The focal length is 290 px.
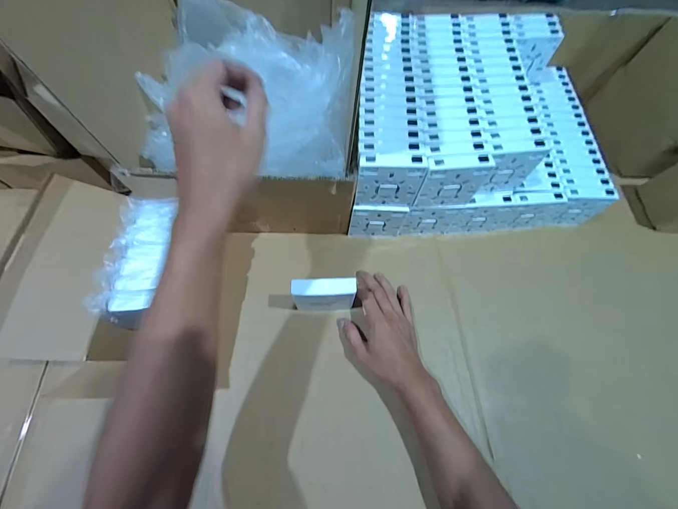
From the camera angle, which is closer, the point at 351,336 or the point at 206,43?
the point at 351,336

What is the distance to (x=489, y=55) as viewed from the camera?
45.5cm

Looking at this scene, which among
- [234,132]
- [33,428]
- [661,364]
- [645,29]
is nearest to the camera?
[234,132]

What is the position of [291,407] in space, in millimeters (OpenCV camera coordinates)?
(-66, 209, 397)

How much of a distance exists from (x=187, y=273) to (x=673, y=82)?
2.658 feet

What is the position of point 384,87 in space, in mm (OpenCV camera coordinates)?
(66, -240, 415)

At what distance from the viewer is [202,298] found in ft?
0.776

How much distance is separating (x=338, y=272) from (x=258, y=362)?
0.183m

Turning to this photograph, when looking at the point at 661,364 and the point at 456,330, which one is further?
the point at 661,364

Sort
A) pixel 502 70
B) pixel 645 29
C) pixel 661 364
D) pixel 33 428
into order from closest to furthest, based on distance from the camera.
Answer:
1. pixel 33 428
2. pixel 502 70
3. pixel 645 29
4. pixel 661 364

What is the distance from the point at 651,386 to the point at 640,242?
0.387 m

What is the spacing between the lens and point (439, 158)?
1.206 ft

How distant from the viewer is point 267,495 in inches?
13.81

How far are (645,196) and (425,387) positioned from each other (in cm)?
60.5

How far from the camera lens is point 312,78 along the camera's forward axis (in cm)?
44.5

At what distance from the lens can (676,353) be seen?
68.7cm

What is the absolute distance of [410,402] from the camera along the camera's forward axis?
1.168ft

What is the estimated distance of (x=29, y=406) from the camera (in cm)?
36.9

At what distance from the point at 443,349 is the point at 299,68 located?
494mm

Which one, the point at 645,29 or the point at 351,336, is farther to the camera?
the point at 645,29

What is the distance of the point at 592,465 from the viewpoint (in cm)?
40.3

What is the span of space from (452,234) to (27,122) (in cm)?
64.2

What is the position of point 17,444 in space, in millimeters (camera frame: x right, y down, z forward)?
(-400, 236, 359)
